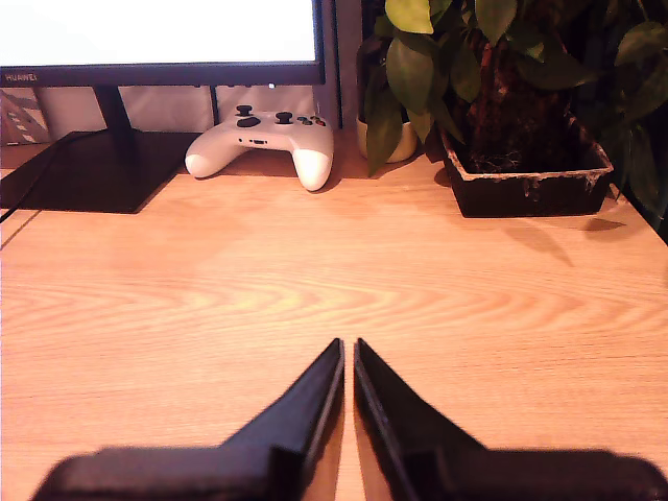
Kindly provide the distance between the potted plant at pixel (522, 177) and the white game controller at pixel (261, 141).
251 millimeters
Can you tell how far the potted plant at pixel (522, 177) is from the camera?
381 millimeters
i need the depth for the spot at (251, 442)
80 millimeters
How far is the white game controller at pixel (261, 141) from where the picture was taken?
478 millimeters
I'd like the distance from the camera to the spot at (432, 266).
357 millimeters
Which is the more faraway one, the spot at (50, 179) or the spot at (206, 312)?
the spot at (50, 179)
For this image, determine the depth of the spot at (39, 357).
307 millimeters
